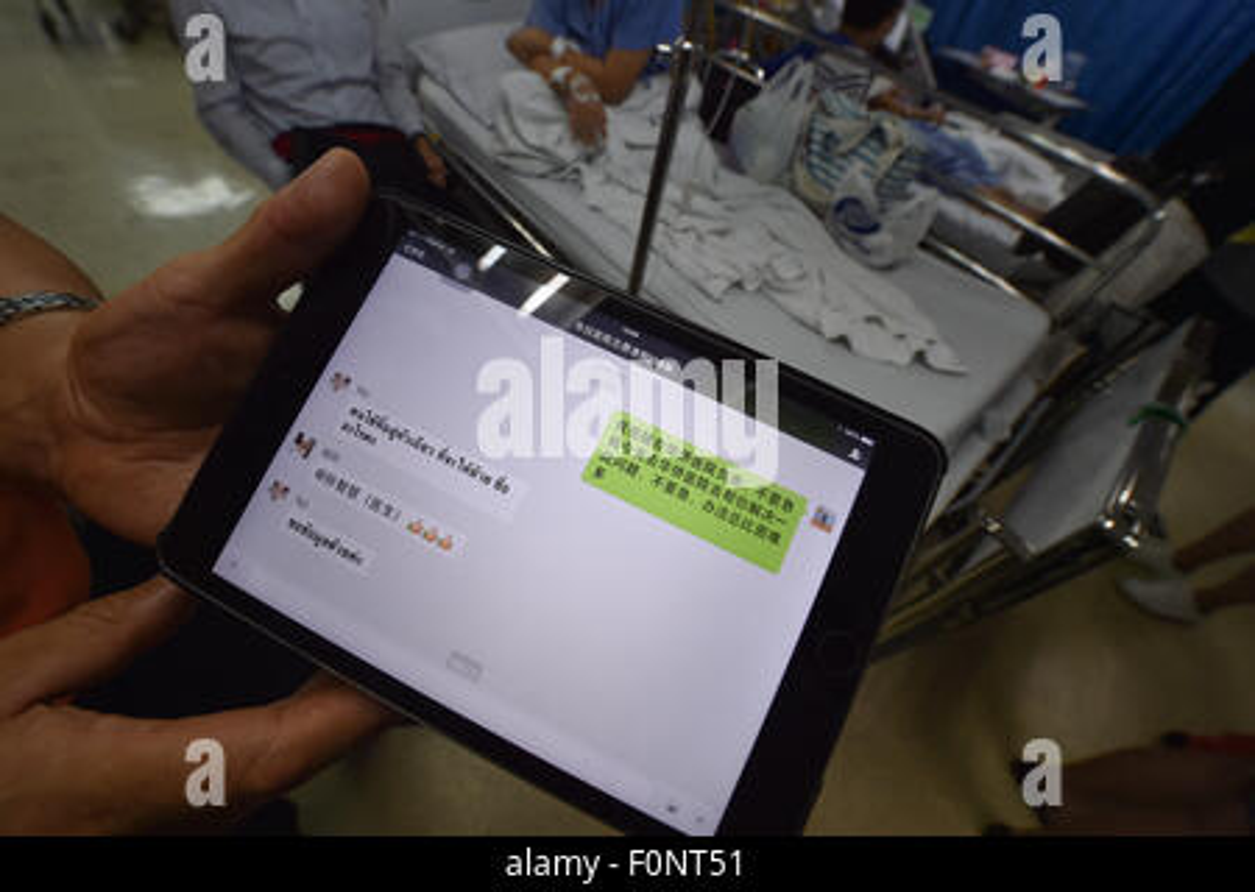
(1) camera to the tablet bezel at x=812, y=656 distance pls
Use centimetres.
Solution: 17.6 centimetres
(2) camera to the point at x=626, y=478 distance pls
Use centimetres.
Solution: 18.3 centimetres
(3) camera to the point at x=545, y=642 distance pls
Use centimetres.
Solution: 18.1 centimetres
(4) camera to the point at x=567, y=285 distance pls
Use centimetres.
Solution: 18.9 centimetres
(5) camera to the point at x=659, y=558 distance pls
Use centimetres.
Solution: 18.2 centimetres
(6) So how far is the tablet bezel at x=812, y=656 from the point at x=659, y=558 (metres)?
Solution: 0.051 metres
